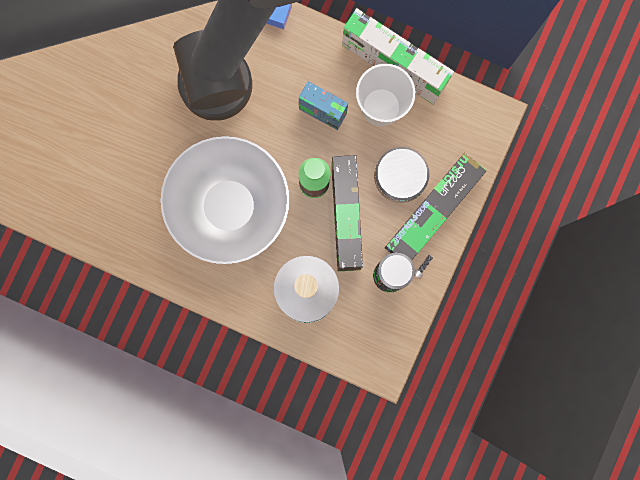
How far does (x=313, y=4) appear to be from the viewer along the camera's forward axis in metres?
2.56

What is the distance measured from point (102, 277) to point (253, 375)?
17.21 inches

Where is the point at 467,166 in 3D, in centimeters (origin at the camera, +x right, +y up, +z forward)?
(22.9, 11.4, 159.4)

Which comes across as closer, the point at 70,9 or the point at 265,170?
the point at 70,9

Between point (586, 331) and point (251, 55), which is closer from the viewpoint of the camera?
point (251, 55)

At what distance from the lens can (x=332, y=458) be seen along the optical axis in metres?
2.20

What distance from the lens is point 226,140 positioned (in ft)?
5.14

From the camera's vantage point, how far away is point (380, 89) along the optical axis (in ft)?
5.38

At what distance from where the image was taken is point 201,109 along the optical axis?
1569 millimetres

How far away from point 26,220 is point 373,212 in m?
0.55

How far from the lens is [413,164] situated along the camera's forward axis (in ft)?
5.24

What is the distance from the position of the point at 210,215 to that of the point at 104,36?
0.34 metres

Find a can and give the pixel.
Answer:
[401,174]

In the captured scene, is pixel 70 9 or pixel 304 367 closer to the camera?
pixel 70 9

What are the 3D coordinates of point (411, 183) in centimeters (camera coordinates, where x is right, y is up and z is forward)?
(14.2, 8.8, 159.4)

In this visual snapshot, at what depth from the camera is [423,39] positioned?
2.55 m

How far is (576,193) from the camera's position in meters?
2.52

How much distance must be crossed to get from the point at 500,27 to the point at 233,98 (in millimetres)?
947
